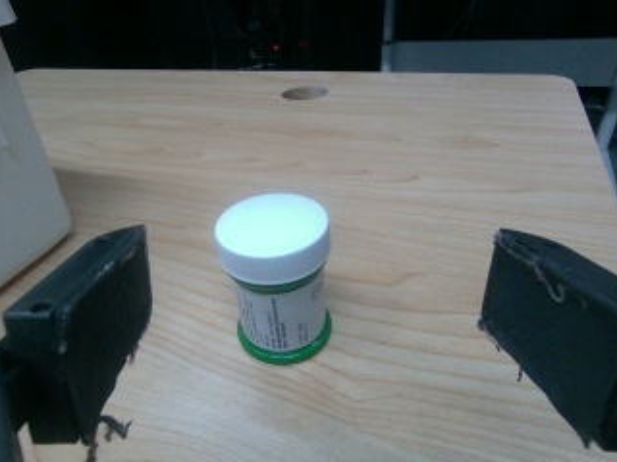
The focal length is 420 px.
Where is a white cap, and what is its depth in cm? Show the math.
Pixel: (274, 226)
Edges: (216, 239), (328, 239)
Apparent size = 328 - 216 = 112 px
True size ~ 3.7 cm
Distance = focal length * true size / apparent size = 420 * 3.7 / 112 = 13.9 cm
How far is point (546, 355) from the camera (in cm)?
7.7
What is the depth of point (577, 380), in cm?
7.0
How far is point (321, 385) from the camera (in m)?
0.152
